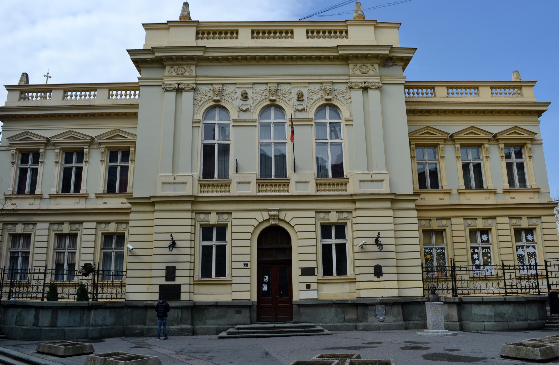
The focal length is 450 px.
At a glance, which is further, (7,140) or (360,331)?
(7,140)

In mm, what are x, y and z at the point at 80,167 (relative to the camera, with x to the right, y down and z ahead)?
(-10929, -851, 24562)

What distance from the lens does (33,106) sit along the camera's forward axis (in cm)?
2472

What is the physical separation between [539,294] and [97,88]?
24.1 m

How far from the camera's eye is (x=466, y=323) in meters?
18.0

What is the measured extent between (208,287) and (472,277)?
1311 cm

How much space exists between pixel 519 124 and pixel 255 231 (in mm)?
16233

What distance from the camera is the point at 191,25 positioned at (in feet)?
71.6

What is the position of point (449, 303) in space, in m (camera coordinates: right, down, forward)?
(7.05, 5.02, 18.47)

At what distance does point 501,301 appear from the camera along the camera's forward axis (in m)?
17.9

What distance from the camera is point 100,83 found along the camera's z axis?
24938 millimetres

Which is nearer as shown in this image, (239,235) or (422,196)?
(239,235)

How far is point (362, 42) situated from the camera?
21766 mm

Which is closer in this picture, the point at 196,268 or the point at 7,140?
the point at 196,268

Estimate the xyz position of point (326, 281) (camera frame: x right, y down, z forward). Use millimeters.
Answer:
(2074, 4323, 19547)

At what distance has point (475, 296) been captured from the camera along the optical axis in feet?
60.2

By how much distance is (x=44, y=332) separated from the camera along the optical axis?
57.3 feet

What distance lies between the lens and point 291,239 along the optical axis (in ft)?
66.6

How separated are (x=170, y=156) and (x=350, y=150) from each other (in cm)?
834

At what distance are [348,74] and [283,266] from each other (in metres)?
9.73

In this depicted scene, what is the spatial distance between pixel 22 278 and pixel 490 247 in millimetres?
24475
